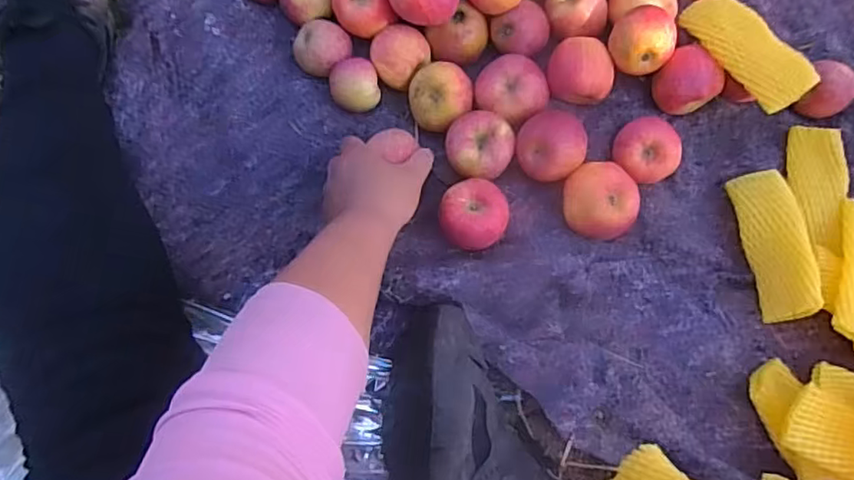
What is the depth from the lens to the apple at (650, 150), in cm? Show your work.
Edges: (611, 151), (682, 151)
Actual size across the line of sight ~ 7.5 cm
Size in the image = 682 - 611 = 71 px
Focal length ~ 600 px
Depth = focal length * actual size / size in the image = 600 * 7.5 / 71 = 63.4 cm
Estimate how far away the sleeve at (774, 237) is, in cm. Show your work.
Edges: (756, 172), (798, 319)
Actual size across the line of sight ~ 15.1 cm
Size in the image = sqrt((798 - 756)**2 + (319 - 172)**2) = 153 px
Depth = focal length * actual size / size in the image = 600 * 15.1 / 153 = 59.2 cm
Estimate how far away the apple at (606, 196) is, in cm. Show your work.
Edges: (602, 161), (602, 241)
Actual size across the line of sight ~ 8.2 cm
Size in the image = 241 - 161 = 80 px
Depth = focal length * actual size / size in the image = 600 * 8.2 / 80 = 61.5 cm
